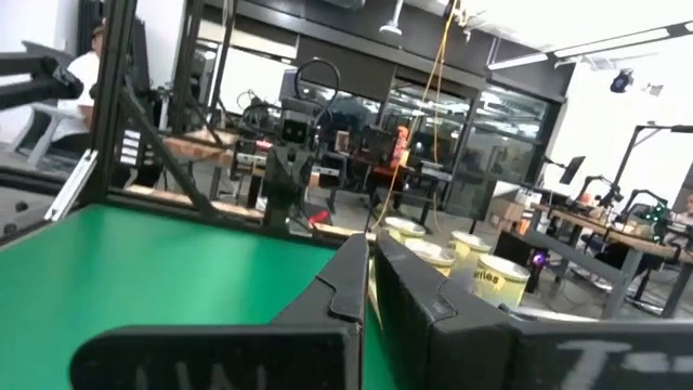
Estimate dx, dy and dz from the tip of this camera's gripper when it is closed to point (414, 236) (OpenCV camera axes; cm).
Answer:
(9.6, 4.7, 42.7)

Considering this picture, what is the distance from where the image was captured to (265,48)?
421.7cm

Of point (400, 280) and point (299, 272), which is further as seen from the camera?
point (299, 272)

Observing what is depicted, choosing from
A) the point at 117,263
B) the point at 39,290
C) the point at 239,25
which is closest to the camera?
the point at 39,290

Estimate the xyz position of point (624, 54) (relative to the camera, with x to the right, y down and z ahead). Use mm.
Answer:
(3435, -1700, 4259)

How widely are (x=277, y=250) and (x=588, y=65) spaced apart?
553.9 cm

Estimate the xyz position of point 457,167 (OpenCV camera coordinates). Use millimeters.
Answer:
(1604, -372, 4969)

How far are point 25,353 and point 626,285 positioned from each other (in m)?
3.556

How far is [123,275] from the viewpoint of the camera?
47.6 centimetres

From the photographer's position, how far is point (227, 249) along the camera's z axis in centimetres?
65.1

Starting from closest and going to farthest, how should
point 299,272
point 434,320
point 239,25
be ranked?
1. point 434,320
2. point 299,272
3. point 239,25

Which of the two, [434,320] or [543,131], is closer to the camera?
[434,320]

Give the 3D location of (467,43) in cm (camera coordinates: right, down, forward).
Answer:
(163.7, -198.7, 464.4)

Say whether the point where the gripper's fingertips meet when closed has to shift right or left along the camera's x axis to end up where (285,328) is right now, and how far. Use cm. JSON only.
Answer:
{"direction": "left", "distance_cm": 1.6}

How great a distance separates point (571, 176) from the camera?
3.943 m

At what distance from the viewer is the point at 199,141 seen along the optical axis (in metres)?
1.721

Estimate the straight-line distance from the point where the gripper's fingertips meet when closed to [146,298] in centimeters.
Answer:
43.6

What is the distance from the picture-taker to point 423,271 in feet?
0.257

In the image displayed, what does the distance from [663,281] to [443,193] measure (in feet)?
8.236

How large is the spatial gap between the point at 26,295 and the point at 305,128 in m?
0.417

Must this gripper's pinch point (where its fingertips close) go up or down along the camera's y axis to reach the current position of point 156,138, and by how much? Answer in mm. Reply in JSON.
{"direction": "up", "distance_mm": 127}

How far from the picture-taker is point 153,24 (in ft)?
10.729

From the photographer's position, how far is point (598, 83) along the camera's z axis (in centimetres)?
452.6

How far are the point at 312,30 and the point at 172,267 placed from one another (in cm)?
435.9

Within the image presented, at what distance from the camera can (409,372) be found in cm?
7.3

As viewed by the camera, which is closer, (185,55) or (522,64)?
(185,55)

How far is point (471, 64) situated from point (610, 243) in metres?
2.804
